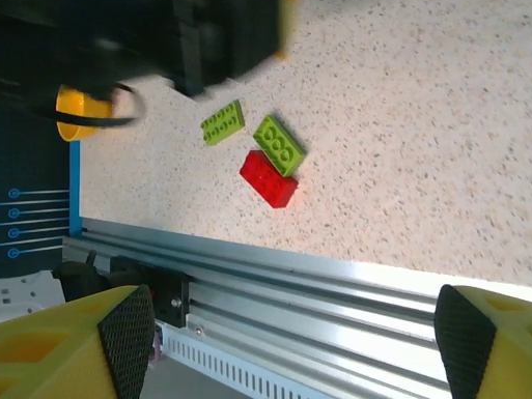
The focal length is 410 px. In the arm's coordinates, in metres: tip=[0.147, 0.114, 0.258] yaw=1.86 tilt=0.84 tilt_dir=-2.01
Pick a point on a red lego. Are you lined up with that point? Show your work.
Red lego: pixel (273, 187)
Spot straight below the gripper: (523, 216)
Error right in the picture ≈ -0.220 m
Error up in the picture ≈ 0.021 m
Picture right, in the arm's axes = (cos(yaw), sin(yaw)) = (cos(1.86), sin(1.86)) = (-0.285, 0.958)
Picture up, in the arm's axes = (-sin(yaw), cos(yaw)) = (-0.958, -0.285)
Move = error right × picture right + error up × picture up = -0.220 × (-0.285, 0.958) + 0.021 × (-0.958, -0.285) = (0.043, -0.217) m
Goal = tip + move = (0.147, 0.114) + (0.043, -0.217) = (0.190, -0.103) m
Length of the move = √(0.043² + (-0.217)²) = 0.221 m
Lined up (within 0.02 m)? 0.221 ≥ 0.02, so no
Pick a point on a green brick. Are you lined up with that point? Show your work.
Green brick: pixel (273, 139)
Spot straight below the gripper: (523, 216)
Error right in the picture ≈ -0.228 m
Error up in the picture ≈ 0.071 m
Picture right, in the arm's axes = (cos(yaw), sin(yaw)) = (cos(1.86), sin(1.86)) = (-0.285, 0.958)
Picture up, in the arm's axes = (-sin(yaw), cos(yaw)) = (-0.958, -0.285)
Move = error right × picture right + error up × picture up = -0.228 × (-0.285, 0.958) + 0.071 × (-0.958, -0.285) = (-0.003, -0.239) m
Goal = tip + move = (0.147, 0.114) + (-0.003, -0.239) = (0.144, -0.125) m
Length of the move = √((-0.003)² + (-0.239)²) = 0.239 m
Lined up (within 0.02 m)? 0.239 ≥ 0.02, so no
